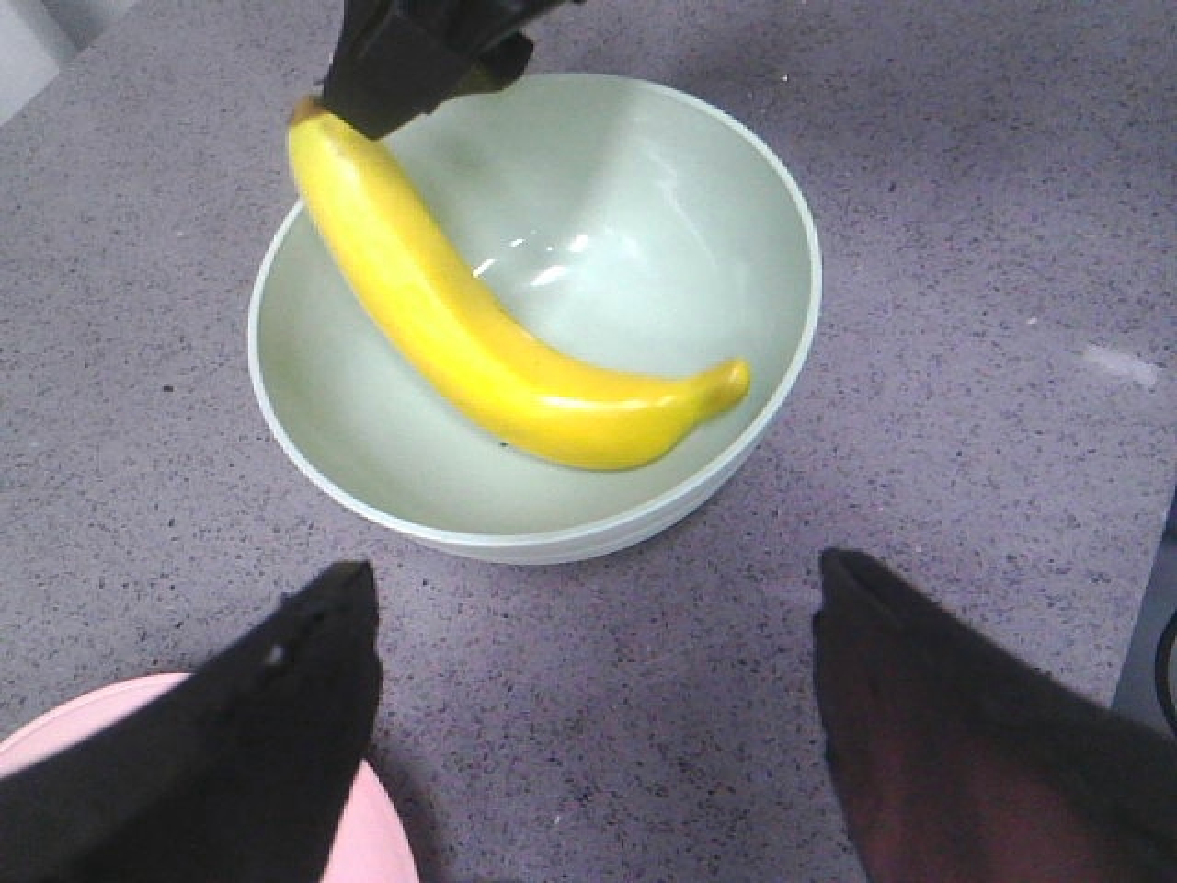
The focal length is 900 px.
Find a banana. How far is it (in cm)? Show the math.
Position in the image: (574, 412)
Opposite edges: (306, 207), (683, 436)
Span in pixels = sqrt((683 - 306)^2 + (436 - 207)^2) = 441 px
True span: about 15.8 cm
Distance from the camera = focal length * true span / span in pixels = 900 * 15.8 / 441 = 32.2 cm
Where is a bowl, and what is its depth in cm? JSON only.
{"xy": [628, 219], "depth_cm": 38.8}
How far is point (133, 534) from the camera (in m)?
0.376
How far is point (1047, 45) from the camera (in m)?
0.468
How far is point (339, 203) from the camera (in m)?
0.317
